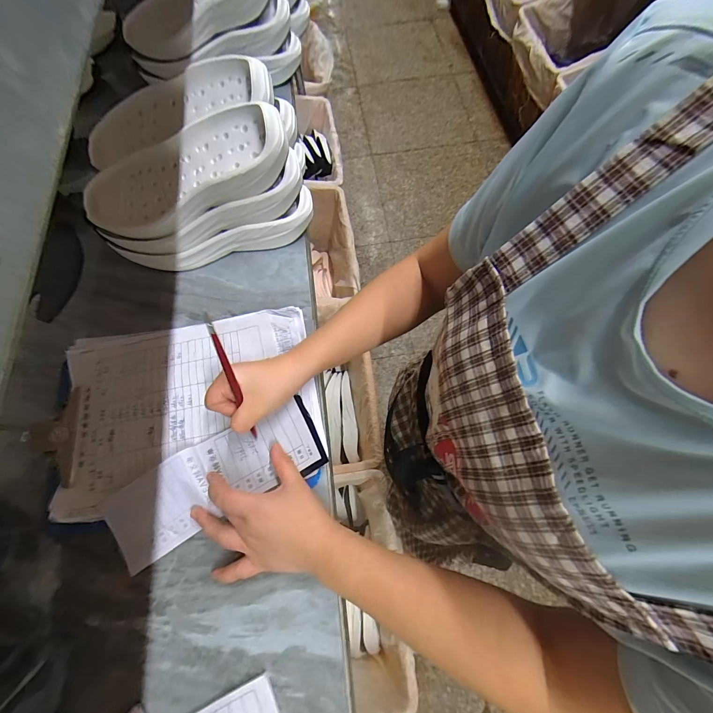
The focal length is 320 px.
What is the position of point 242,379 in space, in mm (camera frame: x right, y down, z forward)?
(-119, 24, 337)

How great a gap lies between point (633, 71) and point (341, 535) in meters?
0.380

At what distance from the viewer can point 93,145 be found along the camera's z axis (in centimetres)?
47.8

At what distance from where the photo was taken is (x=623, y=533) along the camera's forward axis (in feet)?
0.520

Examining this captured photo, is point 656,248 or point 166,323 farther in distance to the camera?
point 166,323

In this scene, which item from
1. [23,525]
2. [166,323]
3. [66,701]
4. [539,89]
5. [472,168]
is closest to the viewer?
[66,701]

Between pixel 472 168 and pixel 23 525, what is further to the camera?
pixel 472 168

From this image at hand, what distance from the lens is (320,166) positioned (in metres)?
1.240

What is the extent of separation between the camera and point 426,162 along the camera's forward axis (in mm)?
1850

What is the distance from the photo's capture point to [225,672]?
0.309 m

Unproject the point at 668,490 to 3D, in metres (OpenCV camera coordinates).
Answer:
(0.140, 0.060, 0.145)

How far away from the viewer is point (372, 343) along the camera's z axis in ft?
1.273

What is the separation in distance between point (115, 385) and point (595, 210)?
0.508 metres

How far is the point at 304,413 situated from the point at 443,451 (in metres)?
0.170

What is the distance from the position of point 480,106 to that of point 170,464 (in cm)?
244.5

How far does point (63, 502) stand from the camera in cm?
35.9

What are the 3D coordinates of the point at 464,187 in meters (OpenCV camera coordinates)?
(0.595, -0.933, 1.778)

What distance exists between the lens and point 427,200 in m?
1.748

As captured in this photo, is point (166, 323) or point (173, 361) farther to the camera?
point (166, 323)

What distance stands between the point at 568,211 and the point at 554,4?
1.970 meters

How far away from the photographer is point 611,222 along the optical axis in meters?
0.170

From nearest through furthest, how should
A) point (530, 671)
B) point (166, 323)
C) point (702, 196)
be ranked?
point (702, 196) → point (530, 671) → point (166, 323)

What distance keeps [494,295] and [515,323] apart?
23 mm
